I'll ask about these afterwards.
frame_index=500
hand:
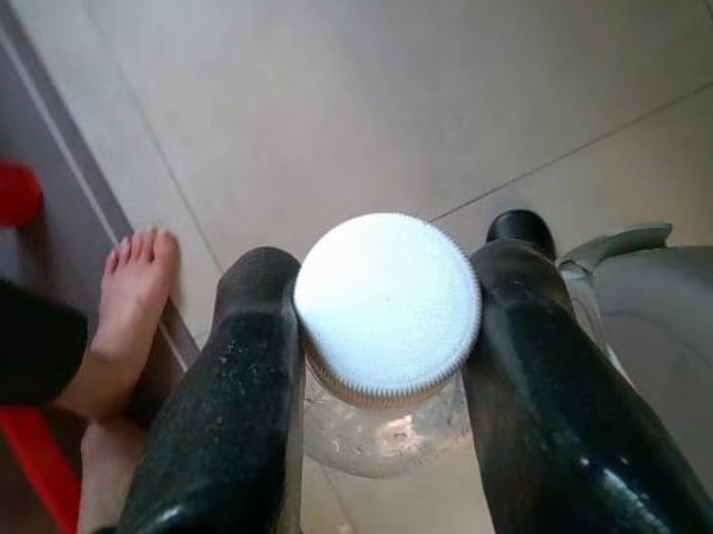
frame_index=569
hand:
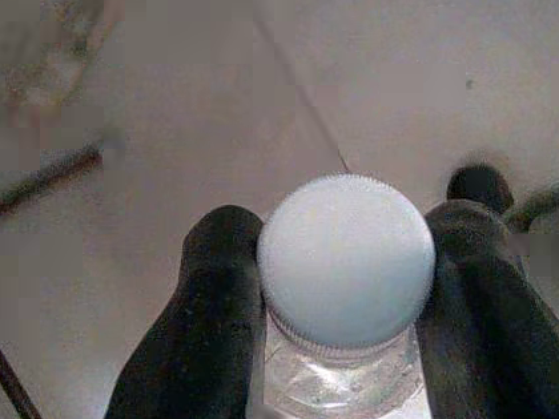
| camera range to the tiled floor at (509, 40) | 20.9 in |
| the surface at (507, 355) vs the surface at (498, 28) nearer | the surface at (507, 355) |
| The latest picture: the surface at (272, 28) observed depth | 23.5 in |
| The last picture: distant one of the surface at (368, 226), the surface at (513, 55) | the surface at (513, 55) |
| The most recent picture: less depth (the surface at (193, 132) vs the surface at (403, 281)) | the surface at (403, 281) |
